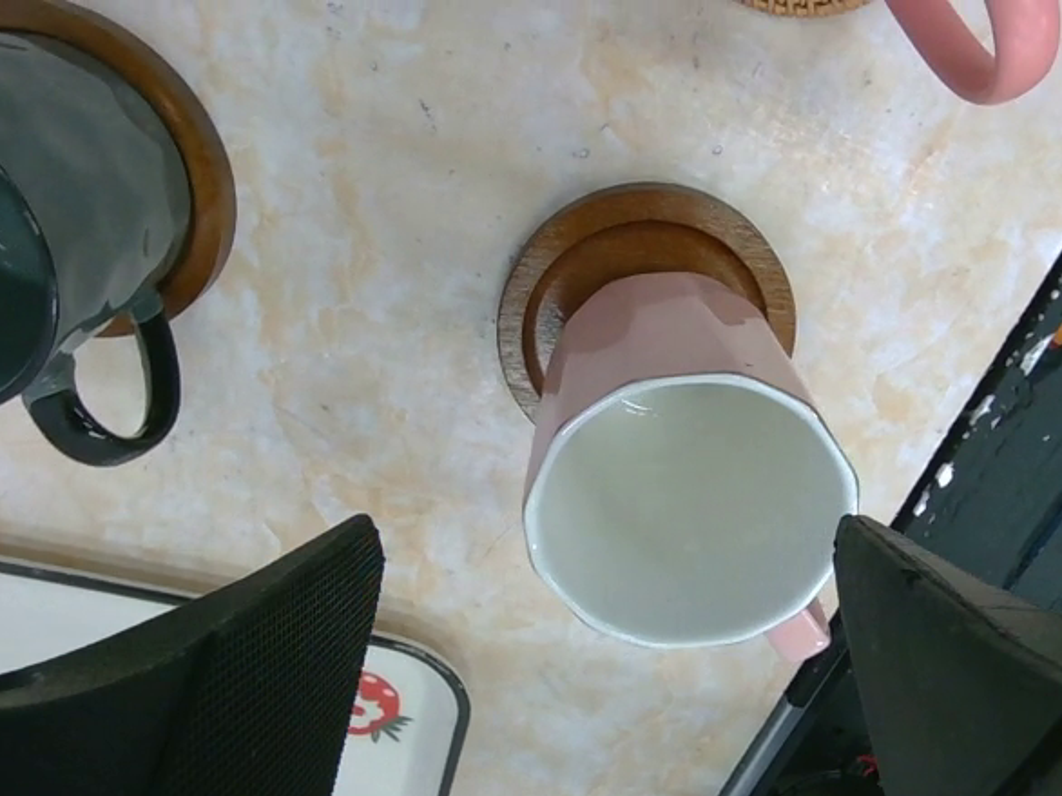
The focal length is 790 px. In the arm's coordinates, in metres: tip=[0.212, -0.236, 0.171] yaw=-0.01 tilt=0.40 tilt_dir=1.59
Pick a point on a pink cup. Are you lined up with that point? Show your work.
Pink cup: pixel (693, 479)
Spot straight below the gripper: (612, 293)
Error right in the picture ~ 0.024 m
Error up in the picture ~ -0.032 m
Picture right, in the arm's axes = (cos(yaw), sin(yaw)) = (cos(-0.01), sin(-0.01)) = (1.000, -0.010)
Picture up, in the arm's axes = (-sin(yaw), cos(yaw)) = (0.010, 1.000)
Move = error right * picture right + error up * picture up = 0.024 * (1.000, -0.010) + (-0.032) * (0.010, 1.000) = (0.024, -0.032) m
New position = tip + move = (0.212, -0.236) + (0.024, -0.032) = (0.236, -0.268) m
Distance to move = sqrt(0.024**2 + (-0.032)**2) = 0.040 m
Lined up (within 0.02 m)? 0.040 >= 0.02, so no
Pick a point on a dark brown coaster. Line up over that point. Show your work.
Dark brown coaster: pixel (640, 227)
Spot straight below the gripper: (612, 293)
Error right in the picture ~ 0.010 m
Error up in the picture ~ 0.026 m
Picture right, in the arm's axes = (cos(yaw), sin(yaw)) = (cos(-0.01), sin(-0.01)) = (1.000, -0.010)
Picture up, in the arm's axes = (-sin(yaw), cos(yaw)) = (0.010, 1.000)
Move = error right * picture right + error up * picture up = 0.010 * (1.000, -0.010) + 0.026 * (0.010, 1.000) = (0.010, 0.026) m
New position = tip + move = (0.212, -0.236) + (0.010, 0.026) = (0.222, -0.210) m
Distance to move = sqrt(0.010**2 + 0.026**2) = 0.028 m
Lined up before moving (within 0.02 m)? 0.028 >= 0.02, so no
